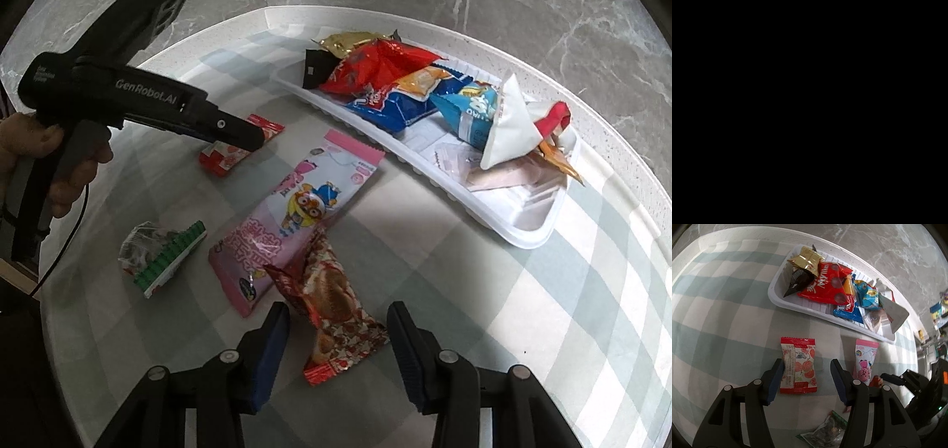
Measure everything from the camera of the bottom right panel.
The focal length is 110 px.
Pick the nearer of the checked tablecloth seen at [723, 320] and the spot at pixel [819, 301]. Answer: checked tablecloth seen at [723, 320]
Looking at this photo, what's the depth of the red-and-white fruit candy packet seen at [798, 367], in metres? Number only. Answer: 0.117
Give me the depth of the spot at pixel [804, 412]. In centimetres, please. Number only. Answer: 11.1
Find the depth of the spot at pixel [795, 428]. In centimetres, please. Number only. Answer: 10.0
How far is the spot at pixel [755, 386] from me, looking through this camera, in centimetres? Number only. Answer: 6.9
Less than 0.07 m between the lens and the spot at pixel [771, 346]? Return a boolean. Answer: False
